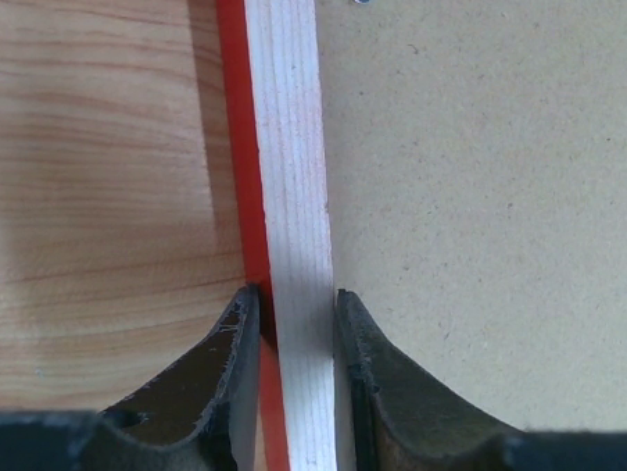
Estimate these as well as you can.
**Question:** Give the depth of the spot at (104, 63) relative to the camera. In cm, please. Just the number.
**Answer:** 12.8

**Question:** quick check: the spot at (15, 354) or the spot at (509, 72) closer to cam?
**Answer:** spot at (15, 354)

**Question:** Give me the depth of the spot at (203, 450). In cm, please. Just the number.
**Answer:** 6.4

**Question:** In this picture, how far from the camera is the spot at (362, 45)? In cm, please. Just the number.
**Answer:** 14.4

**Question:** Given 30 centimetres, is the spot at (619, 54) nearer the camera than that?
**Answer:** Yes.

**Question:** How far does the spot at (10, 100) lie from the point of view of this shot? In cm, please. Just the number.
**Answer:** 12.2

